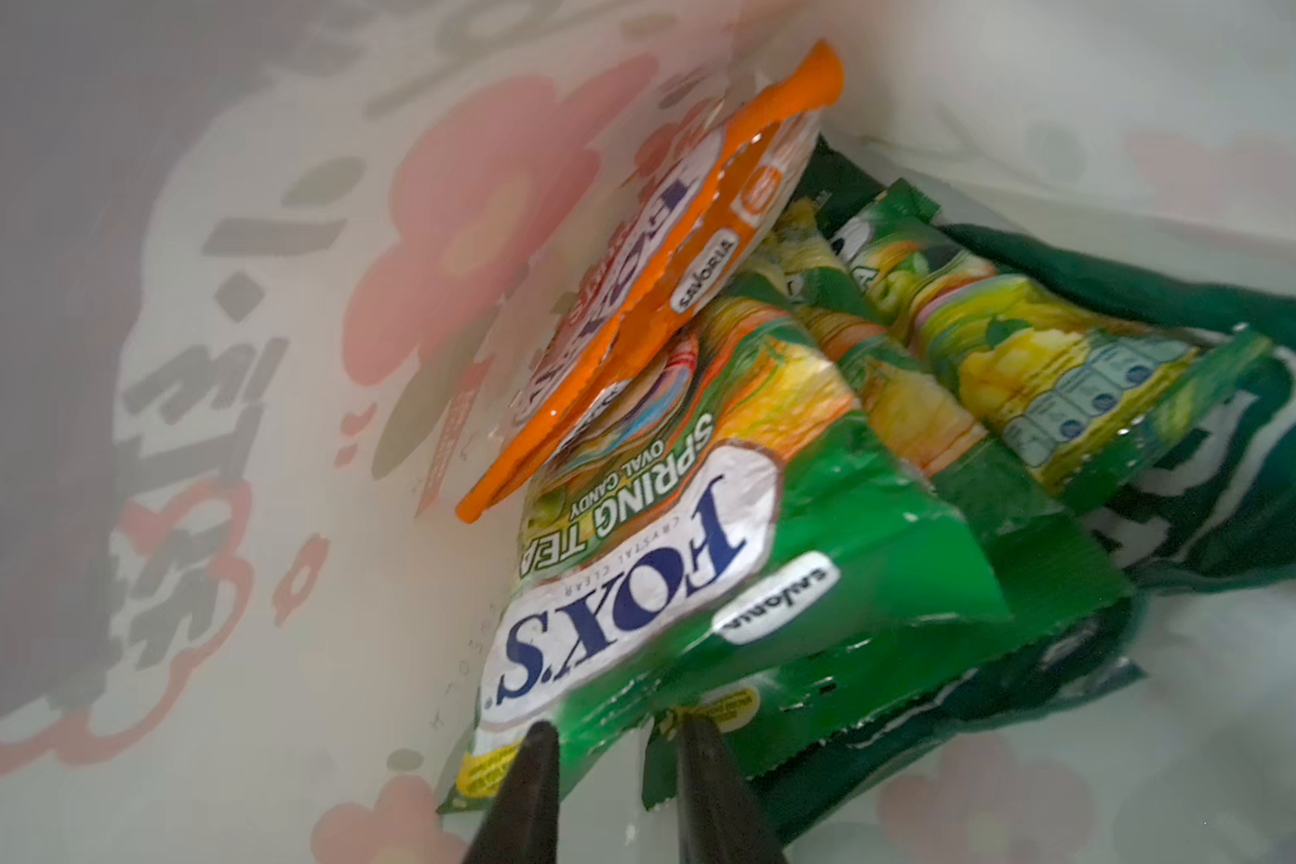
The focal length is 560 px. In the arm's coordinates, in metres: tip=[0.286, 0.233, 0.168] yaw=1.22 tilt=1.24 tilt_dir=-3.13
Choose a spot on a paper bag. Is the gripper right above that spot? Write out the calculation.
Paper bag: at (191, 322)
Spot straight below the gripper: (846, 782)
Error right in the picture ≈ -0.013 m
Error up in the picture ≈ 0.050 m
Picture right, in the arm's axes = (cos(yaw), sin(yaw)) = (cos(1.22), sin(1.22)) = (0.344, 0.939)
Picture up, in the arm's axes = (-sin(yaw), cos(yaw)) = (-0.939, 0.344)
Move = error right × picture right + error up × picture up = -0.013 × (0.344, 0.939) + 0.050 × (-0.939, 0.344) = (-0.051, 0.005) m
Target = tip + move = (0.286, 0.233) + (-0.051, 0.005) = (0.235, 0.238) m
Length of the move = √((-0.051)² + 0.005²) = 0.051 m
Lined up (within 0.02 m)? 0.051 ≥ 0.02, so no
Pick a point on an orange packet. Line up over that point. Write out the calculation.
Orange packet: at (652, 280)
Spot straight below the gripper: (846, 782)
Error right in the picture ≈ 0.012 m (as if seen from straight overhead; perspective puts the point's pixel left of the landing spot)
Error up in the picture ≈ 0.101 m
Picture right, in the arm's axes = (cos(yaw), sin(yaw)) = (cos(1.22), sin(1.22)) = (0.344, 0.939)
Picture up, in the arm's axes = (-sin(yaw), cos(yaw)) = (-0.939, 0.344)
Move = error right × picture right + error up × picture up = 0.012 × (0.344, 0.939) + 0.101 × (-0.939, 0.344) = (-0.091, 0.046) m
Target = tip + move = (0.286, 0.233) + (-0.091, 0.046) = (0.195, 0.279) m
Length of the move = √((-0.091)² + 0.046²) = 0.102 m
Lined up before moving (within 0.02 m)? 0.102 ≥ 0.02, so no
